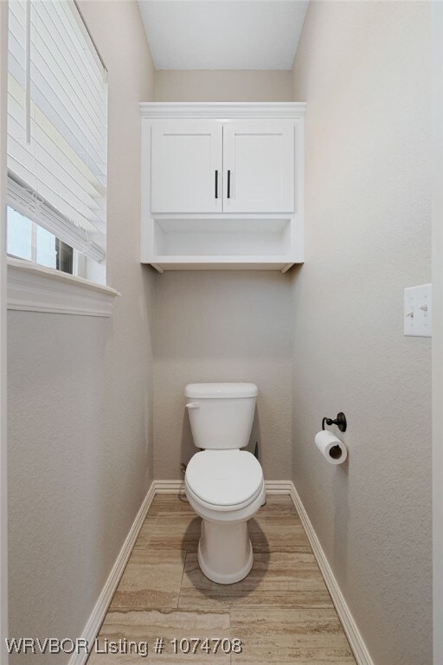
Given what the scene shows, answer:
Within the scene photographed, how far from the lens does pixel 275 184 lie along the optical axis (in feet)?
6.15

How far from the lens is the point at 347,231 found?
48.5 inches

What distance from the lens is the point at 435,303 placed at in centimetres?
55

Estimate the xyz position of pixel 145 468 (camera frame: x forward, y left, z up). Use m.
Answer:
(1.97, 0.44, -0.80)

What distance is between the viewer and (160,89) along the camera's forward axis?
2150 mm

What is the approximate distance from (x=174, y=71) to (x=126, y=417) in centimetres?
215

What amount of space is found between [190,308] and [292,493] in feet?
4.38

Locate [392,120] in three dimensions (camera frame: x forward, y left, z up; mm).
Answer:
(901, -458, 568)

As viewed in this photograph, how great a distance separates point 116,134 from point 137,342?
95 cm

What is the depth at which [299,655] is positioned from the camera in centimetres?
113

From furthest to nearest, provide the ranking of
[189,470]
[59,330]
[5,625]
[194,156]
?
[194,156] → [189,470] → [59,330] → [5,625]

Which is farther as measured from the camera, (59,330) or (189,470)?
(189,470)

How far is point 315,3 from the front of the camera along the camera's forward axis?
5.22 ft

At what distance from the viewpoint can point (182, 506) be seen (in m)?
2.02

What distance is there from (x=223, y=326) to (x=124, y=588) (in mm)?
1411

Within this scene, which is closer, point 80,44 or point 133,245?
point 80,44

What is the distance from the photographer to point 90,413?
115 centimetres

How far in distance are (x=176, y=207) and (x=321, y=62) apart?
94 cm

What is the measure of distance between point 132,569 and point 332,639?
845 millimetres

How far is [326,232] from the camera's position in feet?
4.84

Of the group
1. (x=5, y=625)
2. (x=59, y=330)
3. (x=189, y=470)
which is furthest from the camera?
(x=189, y=470)

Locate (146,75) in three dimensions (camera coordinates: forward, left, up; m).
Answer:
(1.92, 0.43, 1.47)

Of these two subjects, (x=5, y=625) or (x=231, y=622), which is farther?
(x=231, y=622)
